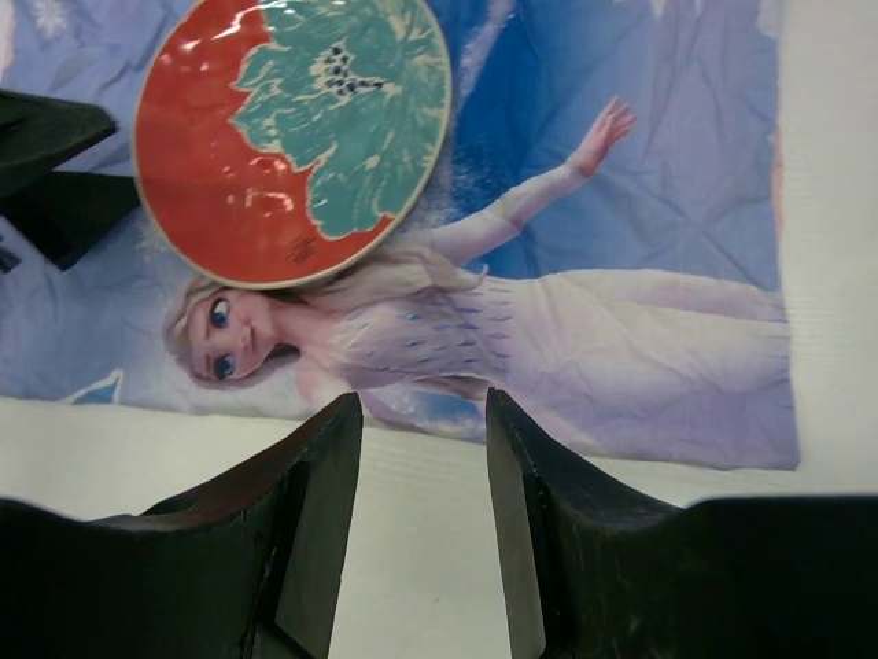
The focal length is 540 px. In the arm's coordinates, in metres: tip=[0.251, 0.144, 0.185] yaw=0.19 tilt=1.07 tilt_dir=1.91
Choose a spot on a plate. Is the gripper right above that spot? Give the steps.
Plate: at (291, 124)
Spot straight below the gripper: (511, 415)
Gap right in the image ≈ -0.130 m
Gap up in the image ≈ 0.186 m
Image right, in the arm's axes = (cos(yaw), sin(yaw)) = (cos(0.19), sin(0.19)) = (0.982, 0.189)
Image up, in the arm's axes = (-sin(yaw), cos(yaw)) = (-0.189, 0.982)
Move = gap right · image right + gap up · image up = -0.130 · (0.982, 0.189) + 0.186 · (-0.189, 0.982) = (-0.163, 0.158) m
Target = tip + move = (0.251, 0.144) + (-0.163, 0.158) = (0.088, 0.302) m
Length of the move = √((-0.163)² + 0.158²) = 0.227 m
Lined up (within 0.02 m)? 0.227 ≥ 0.02, so no
